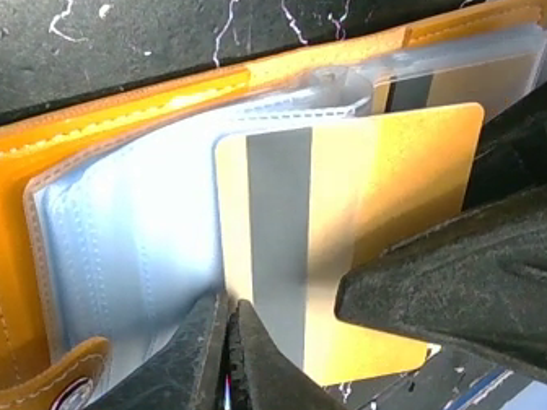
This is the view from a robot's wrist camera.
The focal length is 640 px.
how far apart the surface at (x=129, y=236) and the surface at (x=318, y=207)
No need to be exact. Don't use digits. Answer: four centimetres
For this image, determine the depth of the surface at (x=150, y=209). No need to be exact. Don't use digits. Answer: eleven centimetres
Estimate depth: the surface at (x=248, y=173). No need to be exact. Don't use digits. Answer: thirteen centimetres
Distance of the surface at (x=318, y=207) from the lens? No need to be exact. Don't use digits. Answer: fourteen centimetres
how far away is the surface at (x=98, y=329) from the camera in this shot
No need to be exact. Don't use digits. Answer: twelve centimetres
